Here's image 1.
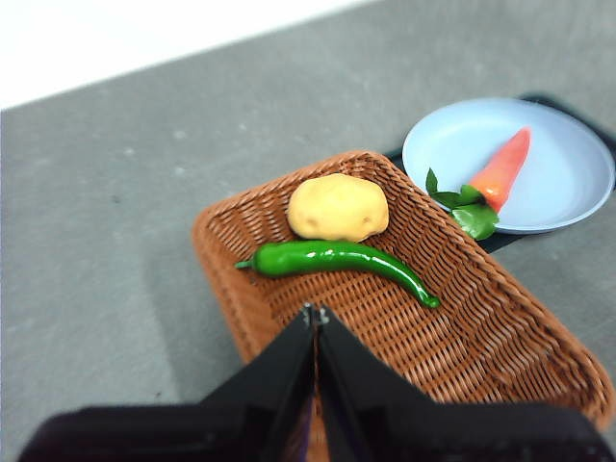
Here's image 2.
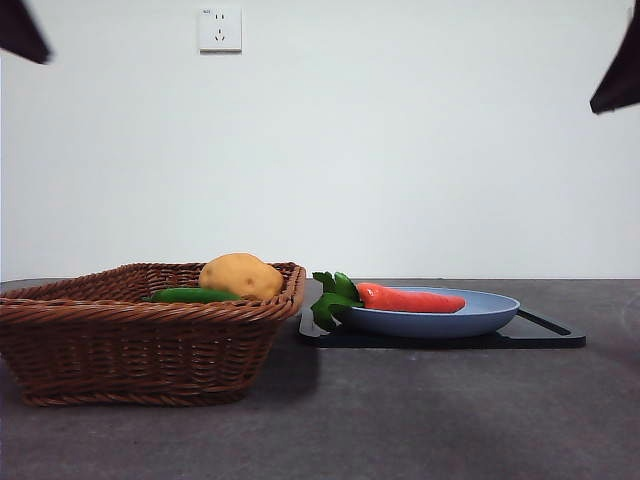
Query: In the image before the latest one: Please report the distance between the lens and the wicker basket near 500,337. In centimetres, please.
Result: approx. 32 centimeters
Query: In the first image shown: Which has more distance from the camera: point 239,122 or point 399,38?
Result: point 399,38
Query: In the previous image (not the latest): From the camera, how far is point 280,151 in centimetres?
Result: approx. 52 centimeters
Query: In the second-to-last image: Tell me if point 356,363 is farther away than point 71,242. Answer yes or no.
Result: no
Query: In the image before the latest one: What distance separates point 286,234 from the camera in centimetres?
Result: approx. 42 centimeters
